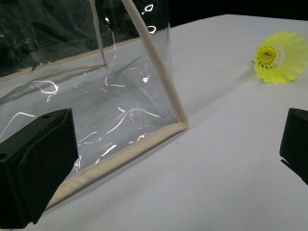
What's the distance from my viewpoint to the spot at pixel <285, 42>? No need to be exact. Tell me briefly.
Answer:
The spot at pixel <285, 42> is at a depth of 0.26 m.
Judging by depth only, is the bag at <105, 96> nearer to the viewer than the spot at pixel <213, 43>?
Answer:
Yes.
What distance separates the spot at pixel <242, 195> from the camera? No need to be exact. Tell me briefly.
Answer:
Looking through the camera, the spot at pixel <242, 195> is about 0.14 m away.
